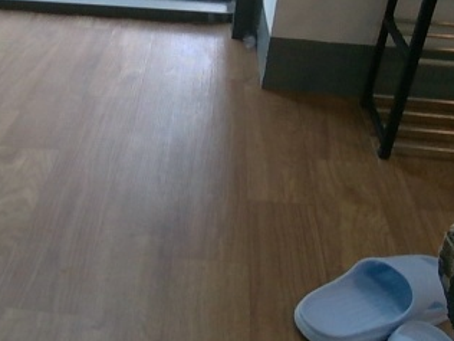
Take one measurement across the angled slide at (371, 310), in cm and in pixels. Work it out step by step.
Actual span ≈ 9.6 cm
Edges: (357, 264), (380, 339)
Apparent span = √((380 − 357)² + (339 − 264)²) = 78 px
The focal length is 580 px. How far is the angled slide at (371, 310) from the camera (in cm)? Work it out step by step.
Depth = focal length × actual span ÷ apparent span = 580 × 9.6 ÷ 78 = 71.4 cm
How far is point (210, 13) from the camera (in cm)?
153.5
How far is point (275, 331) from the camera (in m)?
0.697
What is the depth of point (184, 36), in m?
1.452
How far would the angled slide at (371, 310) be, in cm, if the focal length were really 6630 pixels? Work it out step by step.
Depth = focal length × actual span ÷ apparent span = 6630 × 9.6 ÷ 78 = 816.0 cm
